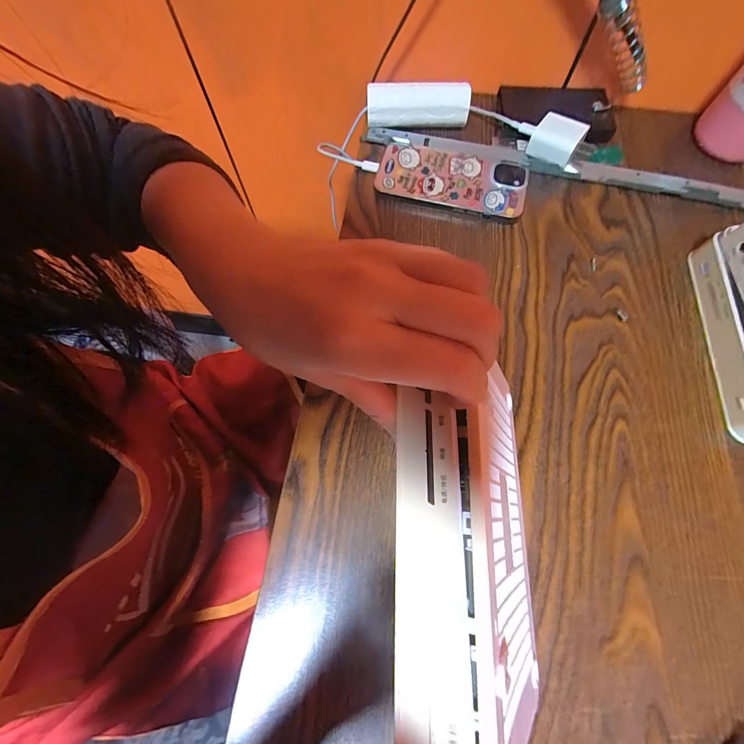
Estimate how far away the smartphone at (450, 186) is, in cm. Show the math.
Opposite edges: (378, 165), (525, 195)
Actual size across the view ~ 14.5 cm
Size in pixels = sqrt((525 - 378)**2 + (195 - 165)**2) = 150 px
Focal length ~ 350 px
Depth = focal length * actual size / size in pixels = 350 * 14.5 / 150 = 33.8 cm
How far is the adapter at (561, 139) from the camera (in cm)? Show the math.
Opposite edges: (533, 129), (578, 145)
Actual size across the view ~ 4.6 cm
Size in pixels = sqrt((578 - 533)**2 + (145 - 129)**2) = 48 px
Depth = focal length * actual size / size in pixels = 350 * 4.6 / 48 = 33.5 cm
